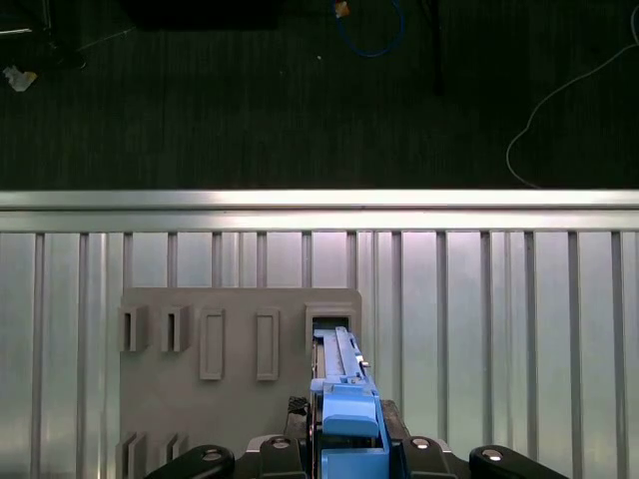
**Question:** depth of the spot at (231,167)
A) 15.0 inches B) 21.6 inches C) 44.8 inches D) 31.1 inches
**Answer:** C)

**Question:** Which is further off, the spot at (244,174) or the disk seen at (344,400)?
A) the disk seen at (344,400) B) the spot at (244,174)
**Answer:** B)

**Question:** I need to know if the spot at (608,181) is closer than 20 inches to the camera.
A) Yes B) No
**Answer:** B)

**Question:** What's the distance between the spot at (596,117) and the disk seen at (344,400)?
A) 25.1 inches B) 55.2 inches C) 121.2 inches
**Answer:** B)

**Question:** which is deeper the spot at (430,410) or the spot at (596,117)
A) the spot at (430,410) B) the spot at (596,117)
**Answer:** B)

**Question:** Give me the depth of the spot at (146,436).
A) 13.2 inches B) 6.2 inches C) 28.1 inches
**Answer:** A)

**Question:** Is the spot at (169,331) nearer than 30 inches to the camera or not?
A) No B) Yes
**Answer:** B)

